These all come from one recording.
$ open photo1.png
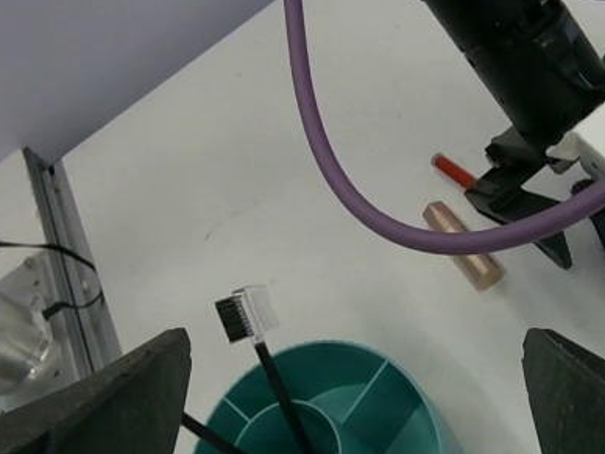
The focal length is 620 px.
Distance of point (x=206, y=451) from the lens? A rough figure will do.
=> It's about 36 centimeters away.
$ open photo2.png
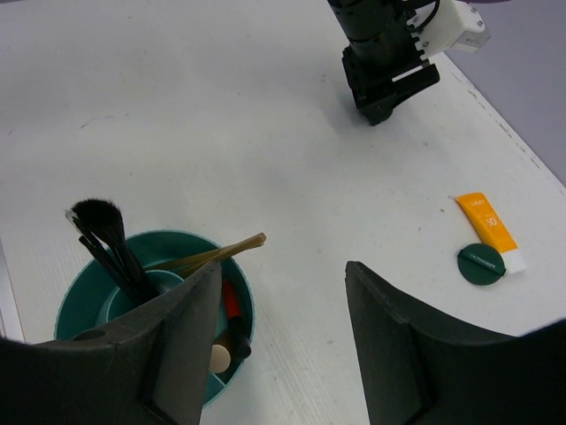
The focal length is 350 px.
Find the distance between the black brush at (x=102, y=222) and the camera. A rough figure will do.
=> The camera is 21 centimeters from the black brush at (x=102, y=222).
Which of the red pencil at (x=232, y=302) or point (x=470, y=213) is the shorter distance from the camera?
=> Should be the red pencil at (x=232, y=302).
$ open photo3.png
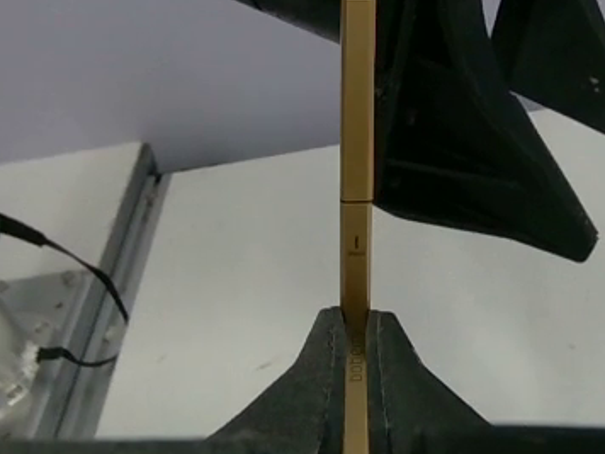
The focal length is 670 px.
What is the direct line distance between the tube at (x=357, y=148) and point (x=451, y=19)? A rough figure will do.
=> approx 8 centimeters
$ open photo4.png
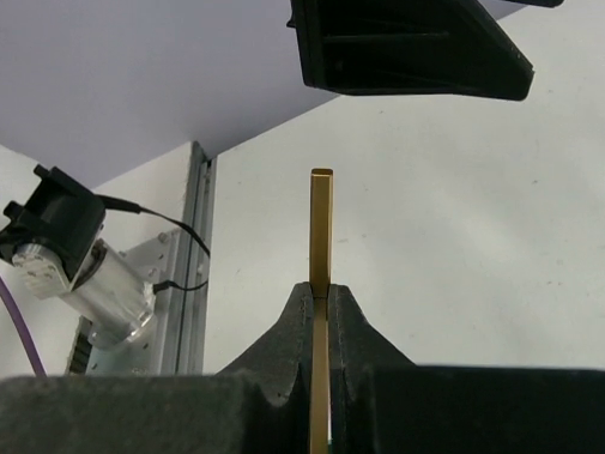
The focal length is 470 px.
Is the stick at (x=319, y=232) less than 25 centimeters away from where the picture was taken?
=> yes
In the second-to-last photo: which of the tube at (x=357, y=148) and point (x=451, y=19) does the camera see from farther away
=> It's point (x=451, y=19).
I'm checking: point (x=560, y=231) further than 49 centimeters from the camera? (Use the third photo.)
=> no
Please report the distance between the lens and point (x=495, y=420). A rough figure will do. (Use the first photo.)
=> Maybe 38 centimeters.
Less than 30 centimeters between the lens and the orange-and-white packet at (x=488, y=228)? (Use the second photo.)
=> no
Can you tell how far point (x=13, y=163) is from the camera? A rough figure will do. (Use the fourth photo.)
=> I'd say 39 centimeters.
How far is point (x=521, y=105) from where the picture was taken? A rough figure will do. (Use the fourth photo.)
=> About 45 centimeters from the camera.
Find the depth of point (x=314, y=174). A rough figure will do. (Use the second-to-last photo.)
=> Point (x=314, y=174) sits about 64 centimeters away.
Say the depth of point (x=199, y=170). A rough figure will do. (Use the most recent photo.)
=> About 68 centimeters from the camera.
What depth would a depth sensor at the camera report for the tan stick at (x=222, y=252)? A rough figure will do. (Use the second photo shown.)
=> 30 centimeters, roughly.
